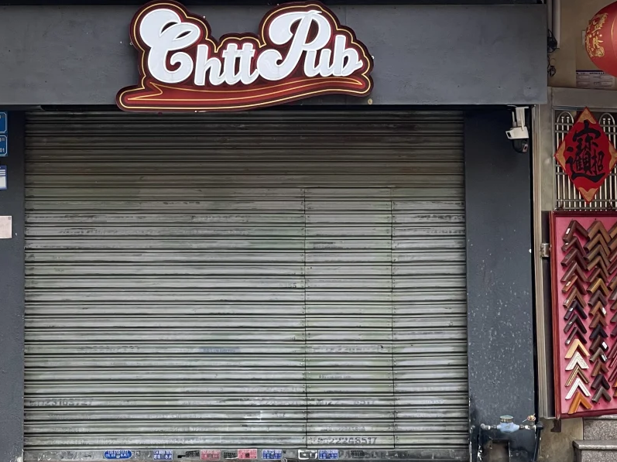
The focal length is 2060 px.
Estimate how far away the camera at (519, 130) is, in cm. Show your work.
Endpoints: (519, 106), (519, 153)
Real size: about 27.7 cm
Size in pixels = 153 - 106 = 47 px
Distance from the camera = focal length * real size / size in pixels = 2060 * 27.7 / 47 = 1214.1 cm
